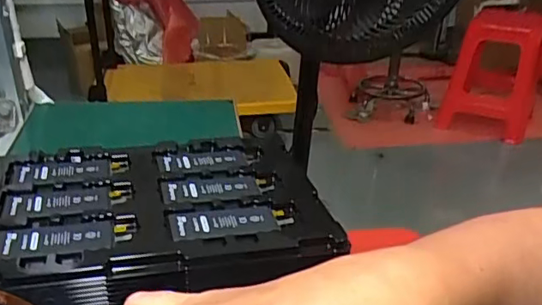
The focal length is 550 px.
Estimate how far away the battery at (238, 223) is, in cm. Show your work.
Edge pixels: (170, 228), (293, 216)
Real size: about 11.3 cm
Apparent size = sqrt((293 - 170)^2 + (228 - 216)^2) = 124 px
Depth = focal length * real size / apparent size = 550 * 11.3 / 124 = 50.1 cm
